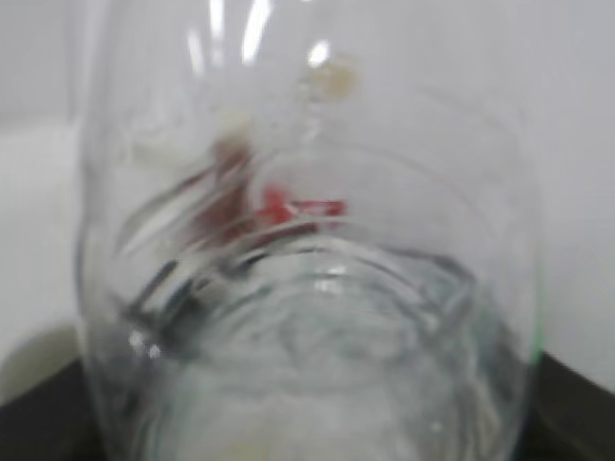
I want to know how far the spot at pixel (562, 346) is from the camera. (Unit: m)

Around 0.390m.

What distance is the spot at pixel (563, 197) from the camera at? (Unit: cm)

It's about 35.2cm away.

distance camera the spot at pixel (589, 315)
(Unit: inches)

14.7in, roughly.

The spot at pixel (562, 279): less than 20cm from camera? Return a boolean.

false

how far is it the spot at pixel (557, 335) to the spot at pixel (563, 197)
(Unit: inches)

Around 4.3in.

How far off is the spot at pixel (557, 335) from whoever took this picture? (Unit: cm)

I'd estimate 39.1cm.

